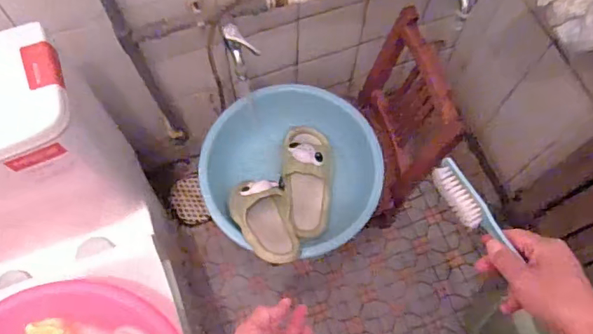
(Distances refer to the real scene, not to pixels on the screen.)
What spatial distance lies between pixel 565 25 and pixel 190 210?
94.2 centimetres

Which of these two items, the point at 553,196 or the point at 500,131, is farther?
the point at 500,131

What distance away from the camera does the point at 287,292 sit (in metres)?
1.247

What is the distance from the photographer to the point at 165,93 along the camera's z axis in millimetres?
1026

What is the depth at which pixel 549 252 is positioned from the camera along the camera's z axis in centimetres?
41.5

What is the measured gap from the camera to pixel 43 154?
24.20 inches

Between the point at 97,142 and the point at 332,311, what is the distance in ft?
2.307

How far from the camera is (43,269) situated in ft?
2.871

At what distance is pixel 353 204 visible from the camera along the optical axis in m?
0.952

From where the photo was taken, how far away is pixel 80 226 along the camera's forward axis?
953 mm

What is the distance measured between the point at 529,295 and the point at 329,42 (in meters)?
0.778

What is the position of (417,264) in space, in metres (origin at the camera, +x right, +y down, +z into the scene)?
(0.307, 0.249, 1.264)

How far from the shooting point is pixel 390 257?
1.285 meters

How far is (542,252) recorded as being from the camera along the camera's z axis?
0.417 m

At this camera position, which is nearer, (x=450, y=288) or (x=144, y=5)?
(x=144, y=5)

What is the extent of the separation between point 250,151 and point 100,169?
271 millimetres

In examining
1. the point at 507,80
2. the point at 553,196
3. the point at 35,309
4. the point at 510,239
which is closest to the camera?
the point at 510,239

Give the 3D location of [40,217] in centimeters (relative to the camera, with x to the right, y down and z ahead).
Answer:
(-47.8, 9.4, 92.4)

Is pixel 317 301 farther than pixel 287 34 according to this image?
Yes

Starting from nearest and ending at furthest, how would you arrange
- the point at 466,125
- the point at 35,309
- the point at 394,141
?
the point at 35,309, the point at 394,141, the point at 466,125

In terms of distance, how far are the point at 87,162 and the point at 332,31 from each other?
558 mm

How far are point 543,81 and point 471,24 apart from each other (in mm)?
226

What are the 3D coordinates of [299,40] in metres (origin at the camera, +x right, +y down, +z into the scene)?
(0.006, -0.263, 1.038)
